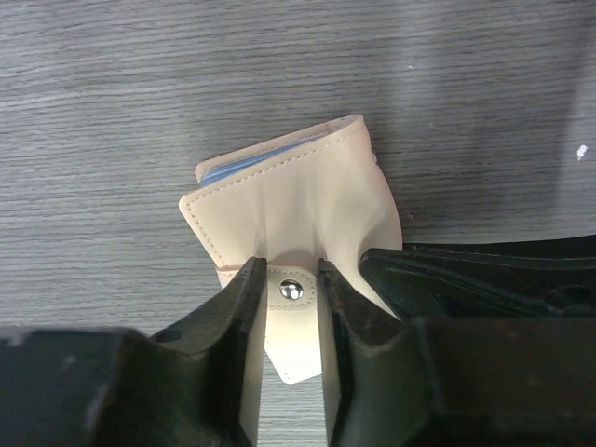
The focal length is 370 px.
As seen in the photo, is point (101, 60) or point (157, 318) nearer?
point (101, 60)

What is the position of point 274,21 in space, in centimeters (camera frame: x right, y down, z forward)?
(-0.9, -7.4, 13.2)

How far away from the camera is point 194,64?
0.139 m

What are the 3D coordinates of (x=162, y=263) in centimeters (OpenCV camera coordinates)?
(-6.6, 1.8, 17.5)

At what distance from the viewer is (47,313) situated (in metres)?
0.192

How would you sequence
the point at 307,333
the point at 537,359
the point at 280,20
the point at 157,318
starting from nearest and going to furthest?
the point at 537,359, the point at 280,20, the point at 307,333, the point at 157,318

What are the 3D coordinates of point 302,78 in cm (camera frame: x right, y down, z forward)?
(0.1, -5.6, 13.9)

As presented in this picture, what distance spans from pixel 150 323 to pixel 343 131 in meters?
0.140

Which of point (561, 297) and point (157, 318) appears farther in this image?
point (157, 318)

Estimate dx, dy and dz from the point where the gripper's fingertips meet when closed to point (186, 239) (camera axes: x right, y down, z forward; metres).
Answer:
(-0.049, -0.012, 0.021)

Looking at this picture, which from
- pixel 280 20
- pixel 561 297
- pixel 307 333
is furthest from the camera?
pixel 307 333

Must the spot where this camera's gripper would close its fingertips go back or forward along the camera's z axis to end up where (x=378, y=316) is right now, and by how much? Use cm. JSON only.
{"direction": "back", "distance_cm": 6.2}

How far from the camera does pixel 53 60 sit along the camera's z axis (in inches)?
5.58

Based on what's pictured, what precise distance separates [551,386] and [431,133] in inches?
5.04

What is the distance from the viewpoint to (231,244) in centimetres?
14.6

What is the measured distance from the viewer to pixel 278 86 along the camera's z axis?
0.141 meters

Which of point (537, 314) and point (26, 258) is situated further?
point (26, 258)

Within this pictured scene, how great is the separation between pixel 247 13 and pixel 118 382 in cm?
13.4

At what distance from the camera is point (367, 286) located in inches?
6.06

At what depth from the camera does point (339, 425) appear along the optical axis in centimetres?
8.1

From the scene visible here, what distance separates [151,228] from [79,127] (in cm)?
5.2

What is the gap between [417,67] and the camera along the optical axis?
135mm

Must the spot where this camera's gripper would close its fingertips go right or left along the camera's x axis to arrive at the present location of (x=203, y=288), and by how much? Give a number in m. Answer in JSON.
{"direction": "left", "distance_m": 0.044}

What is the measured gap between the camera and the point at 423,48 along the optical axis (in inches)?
5.22

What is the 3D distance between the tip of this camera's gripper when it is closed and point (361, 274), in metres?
0.029

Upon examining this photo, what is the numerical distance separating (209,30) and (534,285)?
13.5 cm

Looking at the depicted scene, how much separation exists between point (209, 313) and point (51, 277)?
138 millimetres
